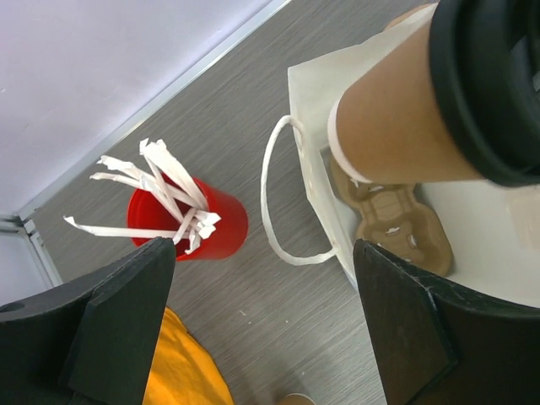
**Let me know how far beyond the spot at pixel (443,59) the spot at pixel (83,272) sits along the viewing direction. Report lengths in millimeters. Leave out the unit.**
450

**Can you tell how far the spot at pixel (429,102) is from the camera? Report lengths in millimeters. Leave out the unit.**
125

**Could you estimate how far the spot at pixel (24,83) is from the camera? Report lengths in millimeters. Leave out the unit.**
448

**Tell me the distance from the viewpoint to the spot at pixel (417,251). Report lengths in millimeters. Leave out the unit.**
456

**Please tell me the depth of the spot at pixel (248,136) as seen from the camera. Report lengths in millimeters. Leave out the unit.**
537

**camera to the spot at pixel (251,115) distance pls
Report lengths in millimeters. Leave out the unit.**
542

